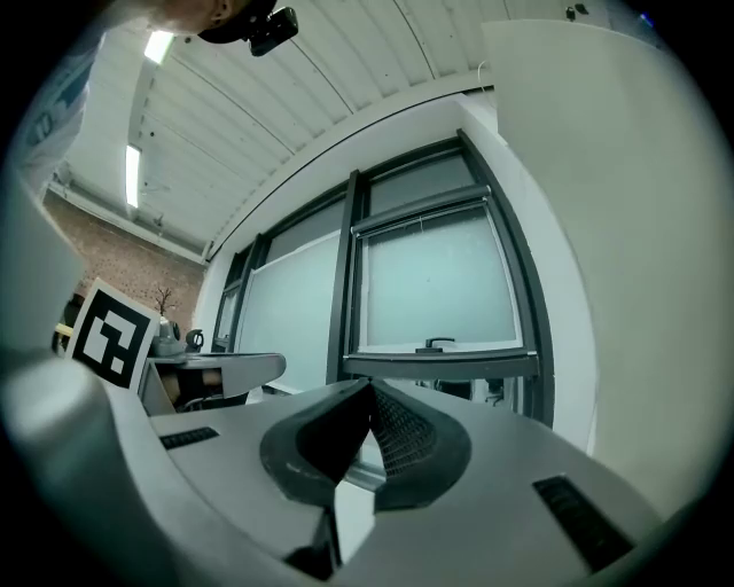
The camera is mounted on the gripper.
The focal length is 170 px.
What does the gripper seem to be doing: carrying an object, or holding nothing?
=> Holding nothing
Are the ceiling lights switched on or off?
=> Switched on
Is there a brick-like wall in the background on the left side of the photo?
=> Yes, a brownish brick-like wall is visible on the left.
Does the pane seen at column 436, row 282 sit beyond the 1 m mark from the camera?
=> no
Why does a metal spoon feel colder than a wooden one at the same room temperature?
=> Metal conducts heat away from your hand faster than wood does.
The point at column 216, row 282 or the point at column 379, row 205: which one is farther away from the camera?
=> point at column 216, row 282
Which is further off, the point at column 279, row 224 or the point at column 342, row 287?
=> point at column 279, row 224
